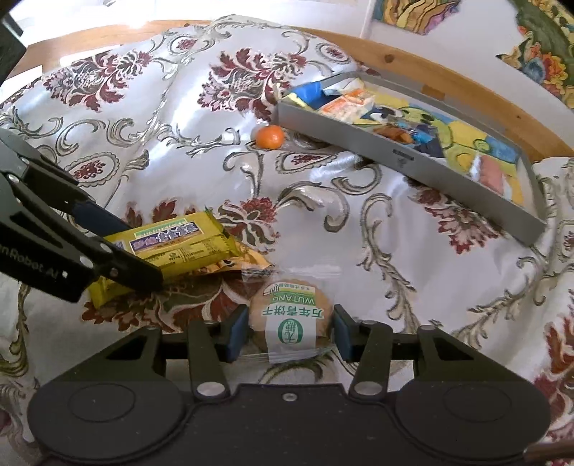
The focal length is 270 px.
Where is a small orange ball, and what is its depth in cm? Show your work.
Location: (269, 136)
Opposite edges: (255, 137), (284, 137)
Span in pixels = 284 - 255 = 29 px
Physical span ≈ 3.6 cm
Distance = focal length · physical span / span in pixels = 270 · 3.6 / 29 = 33.5 cm
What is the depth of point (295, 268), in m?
0.22
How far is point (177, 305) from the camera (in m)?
0.16
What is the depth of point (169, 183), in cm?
25.8
